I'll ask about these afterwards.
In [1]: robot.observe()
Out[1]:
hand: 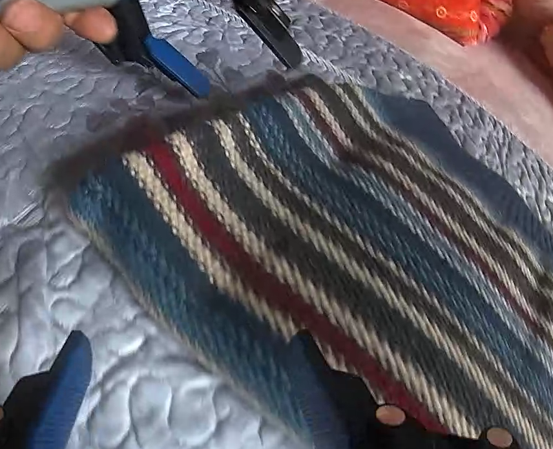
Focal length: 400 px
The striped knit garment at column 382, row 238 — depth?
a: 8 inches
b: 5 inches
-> a
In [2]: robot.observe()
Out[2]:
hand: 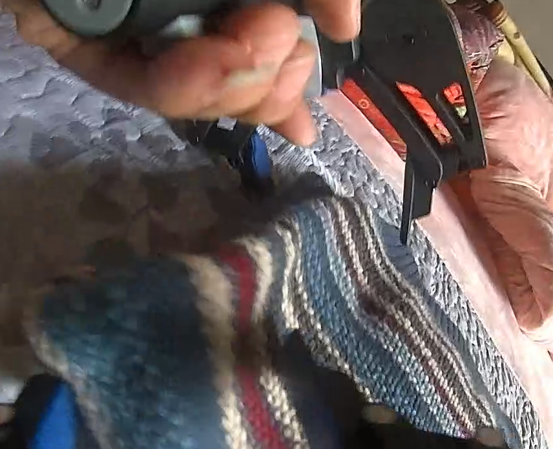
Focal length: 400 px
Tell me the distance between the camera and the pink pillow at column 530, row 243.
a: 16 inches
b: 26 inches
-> b
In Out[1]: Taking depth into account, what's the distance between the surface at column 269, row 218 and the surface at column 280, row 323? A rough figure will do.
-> 2 inches
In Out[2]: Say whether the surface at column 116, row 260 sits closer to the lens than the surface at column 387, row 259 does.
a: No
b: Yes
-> b
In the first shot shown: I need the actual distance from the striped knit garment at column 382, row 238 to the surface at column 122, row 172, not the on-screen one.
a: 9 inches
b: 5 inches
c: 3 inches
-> b
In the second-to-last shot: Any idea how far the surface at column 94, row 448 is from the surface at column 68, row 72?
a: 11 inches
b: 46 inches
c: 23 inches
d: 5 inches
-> a
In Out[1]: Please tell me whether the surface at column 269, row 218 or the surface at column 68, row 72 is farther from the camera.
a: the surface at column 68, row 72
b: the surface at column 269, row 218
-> a
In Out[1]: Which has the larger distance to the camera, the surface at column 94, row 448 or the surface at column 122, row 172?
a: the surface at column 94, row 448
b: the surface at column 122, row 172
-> b
